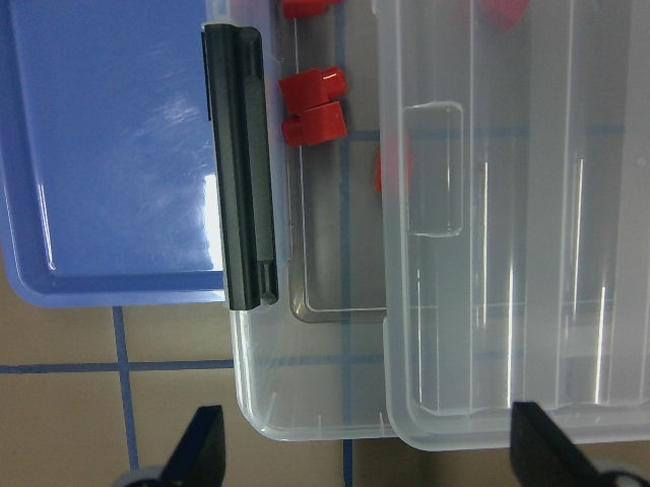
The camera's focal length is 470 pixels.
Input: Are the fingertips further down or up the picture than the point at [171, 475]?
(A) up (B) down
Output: A
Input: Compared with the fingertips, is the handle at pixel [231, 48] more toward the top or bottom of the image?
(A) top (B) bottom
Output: A
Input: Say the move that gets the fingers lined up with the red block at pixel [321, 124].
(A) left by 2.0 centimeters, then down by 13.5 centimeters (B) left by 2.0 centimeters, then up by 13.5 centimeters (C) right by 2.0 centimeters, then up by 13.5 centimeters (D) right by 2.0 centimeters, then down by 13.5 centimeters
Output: B
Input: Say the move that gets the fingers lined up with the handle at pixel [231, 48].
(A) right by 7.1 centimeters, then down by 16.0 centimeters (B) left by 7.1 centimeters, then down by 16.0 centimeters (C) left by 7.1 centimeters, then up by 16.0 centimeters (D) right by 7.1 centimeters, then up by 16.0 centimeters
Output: C
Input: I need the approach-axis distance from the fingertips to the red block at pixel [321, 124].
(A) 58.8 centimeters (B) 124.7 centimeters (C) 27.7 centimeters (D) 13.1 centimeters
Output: C
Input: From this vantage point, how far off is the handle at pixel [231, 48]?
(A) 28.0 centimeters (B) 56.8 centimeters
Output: A
